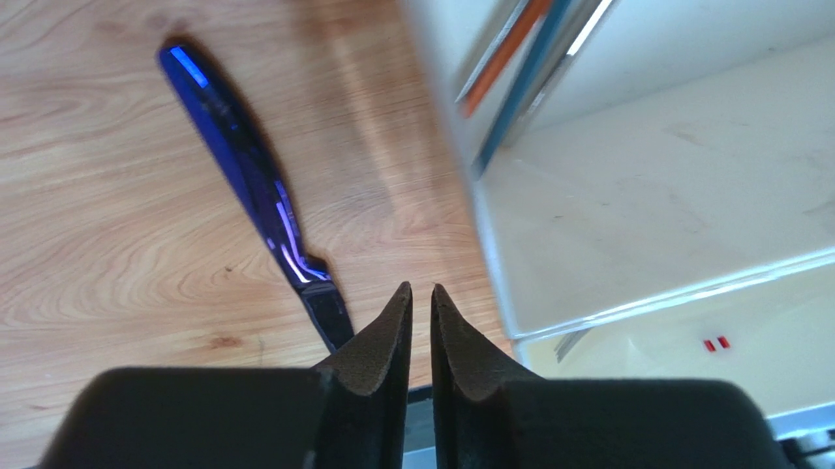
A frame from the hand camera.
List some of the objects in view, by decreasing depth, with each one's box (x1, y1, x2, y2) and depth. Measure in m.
dark blue knife: [158, 42, 354, 352]; 0.125 m
orange pencil: [463, 0, 553, 117]; 0.117 m

